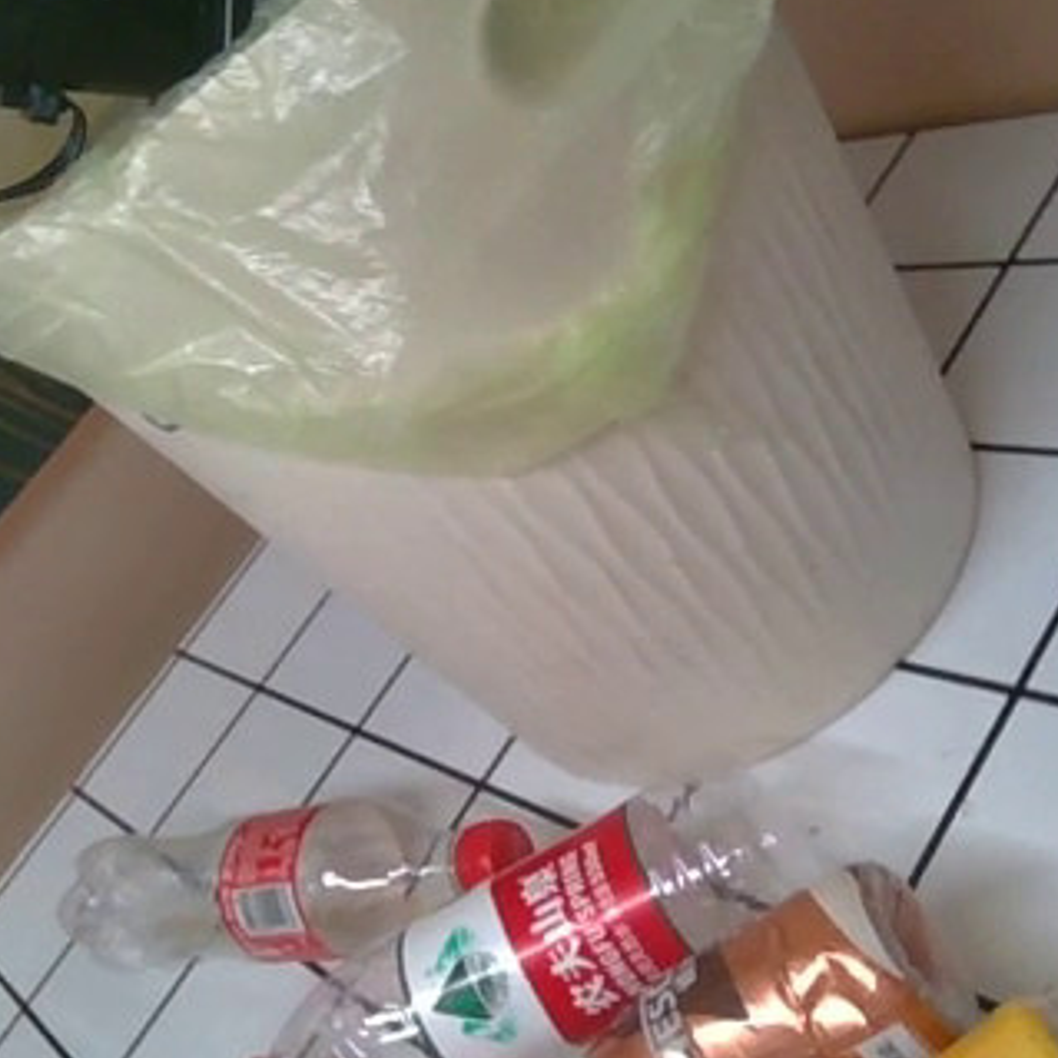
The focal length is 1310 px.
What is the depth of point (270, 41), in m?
0.271
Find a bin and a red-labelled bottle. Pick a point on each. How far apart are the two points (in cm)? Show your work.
Bin: pixel (592, 479), depth ≈ 36.8 cm
Red-labelled bottle: pixel (575, 960), depth ≈ 40.0 cm
Gap across the image ≈ 14.3 cm
Depth gap = 40.0 − 36.8 = 3.2 cm
Straight-line distance = √(gap across the image² + depth gap²) = √(14.3² + 3.2²) = 14.7 cm
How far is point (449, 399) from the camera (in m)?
0.313
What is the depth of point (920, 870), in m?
0.408
